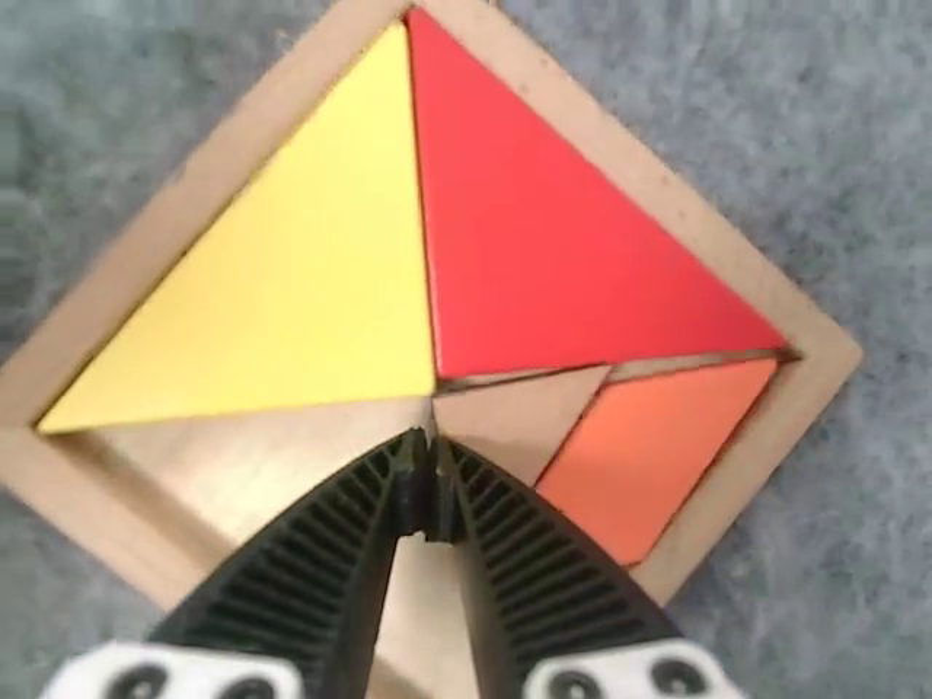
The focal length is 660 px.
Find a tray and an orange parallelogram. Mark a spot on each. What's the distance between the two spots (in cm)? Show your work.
Tray: at (817, 393), depth ≈ 13.2 cm
Orange parallelogram: at (650, 444), depth ≈ 12.8 cm
Offset in the image plane ≈ 3.6 cm
Depth offset = 13.2 - 12.8 = 0.4 cm
Total distance = √(offset in the image plane² + depth offset²) = √(3.6² + 0.4²) = 3.6 cm
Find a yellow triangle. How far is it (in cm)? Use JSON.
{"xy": [293, 291], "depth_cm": 12.1}
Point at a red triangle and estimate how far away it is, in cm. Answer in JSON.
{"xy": [539, 246], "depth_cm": 12.5}
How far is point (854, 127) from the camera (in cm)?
14.0
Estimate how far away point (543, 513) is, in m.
0.101
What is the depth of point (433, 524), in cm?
11.7
